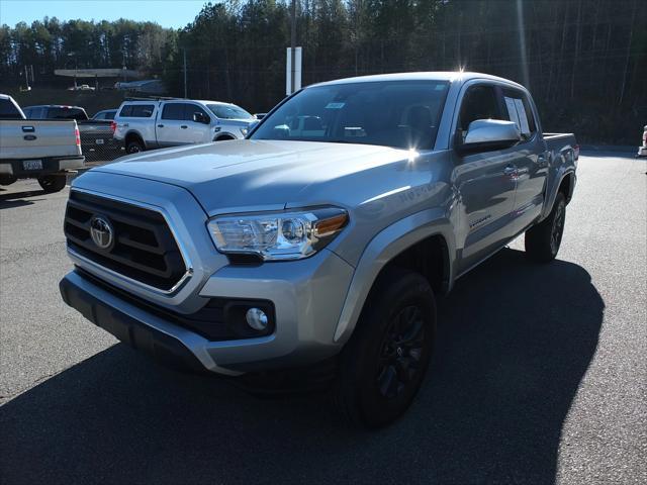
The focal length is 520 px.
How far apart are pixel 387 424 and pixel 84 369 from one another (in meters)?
1.94

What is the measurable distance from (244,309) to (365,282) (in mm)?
545

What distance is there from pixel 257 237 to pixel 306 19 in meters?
78.1

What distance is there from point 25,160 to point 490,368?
29.1 feet

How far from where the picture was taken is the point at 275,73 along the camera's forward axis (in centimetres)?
6788

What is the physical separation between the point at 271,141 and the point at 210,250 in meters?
1.57

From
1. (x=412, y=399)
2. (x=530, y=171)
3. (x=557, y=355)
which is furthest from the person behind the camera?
(x=530, y=171)

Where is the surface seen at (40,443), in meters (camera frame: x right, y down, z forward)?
(-1.40, 0.99, 2.56)

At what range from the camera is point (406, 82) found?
3711 mm

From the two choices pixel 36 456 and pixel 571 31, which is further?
pixel 571 31

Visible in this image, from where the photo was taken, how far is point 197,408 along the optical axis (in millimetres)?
2891

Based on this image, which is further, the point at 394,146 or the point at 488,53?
the point at 488,53

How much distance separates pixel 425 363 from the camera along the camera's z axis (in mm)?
2914

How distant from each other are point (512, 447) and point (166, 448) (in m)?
1.71

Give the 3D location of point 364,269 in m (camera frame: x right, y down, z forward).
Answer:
(0.18, 0.12, 2.28)

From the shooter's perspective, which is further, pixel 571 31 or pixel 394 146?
pixel 571 31

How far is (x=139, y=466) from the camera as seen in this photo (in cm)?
240

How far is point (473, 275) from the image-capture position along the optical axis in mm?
5320

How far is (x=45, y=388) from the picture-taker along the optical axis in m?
3.05

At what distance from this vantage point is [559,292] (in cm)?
480

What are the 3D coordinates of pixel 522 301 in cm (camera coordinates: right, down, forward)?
(175, 52, 457)

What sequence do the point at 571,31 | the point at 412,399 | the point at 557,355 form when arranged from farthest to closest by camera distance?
the point at 571,31, the point at 557,355, the point at 412,399

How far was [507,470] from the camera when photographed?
241cm
